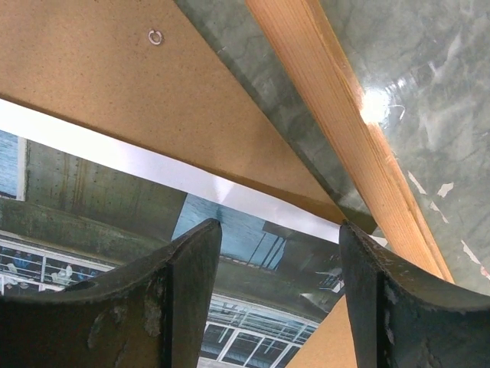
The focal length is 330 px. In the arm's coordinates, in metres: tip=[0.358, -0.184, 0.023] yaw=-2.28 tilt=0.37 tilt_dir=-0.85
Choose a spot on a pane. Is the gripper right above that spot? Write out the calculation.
Pane: pixel (246, 341)
Where the gripper would land: (278, 216)
Offset right in the image: about -0.022 m
Offset up in the image: about -0.099 m
Image right, in the arm's axes = (cos(yaw), sin(yaw)) = (cos(-2.28), sin(-2.28)) = (-0.651, -0.759)
Image up, in the arm's axes = (-sin(yaw), cos(yaw)) = (0.759, -0.651)
Move = offset right * image right + offset up * image up = -0.022 * (-0.651, -0.759) + (-0.099) * (0.759, -0.651) = (-0.061, 0.081) m
New position = tip + move = (0.358, -0.184) + (-0.061, 0.081) = (0.297, -0.103) m
Distance to move = sqrt((-0.061)^2 + 0.081^2) = 0.101 m
Lined up (within 0.02 m)? 0.101 >= 0.02, so no
